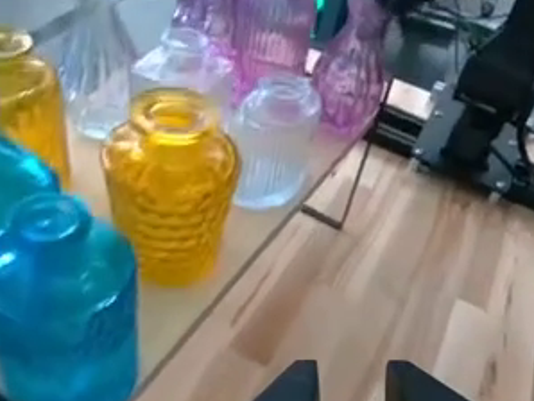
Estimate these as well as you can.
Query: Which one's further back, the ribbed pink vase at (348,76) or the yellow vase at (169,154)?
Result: The ribbed pink vase
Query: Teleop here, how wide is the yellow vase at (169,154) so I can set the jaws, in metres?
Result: 0.069 metres
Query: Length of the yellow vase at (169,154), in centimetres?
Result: 10.8 centimetres
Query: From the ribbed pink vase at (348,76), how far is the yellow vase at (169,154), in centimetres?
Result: 20.8 centimetres
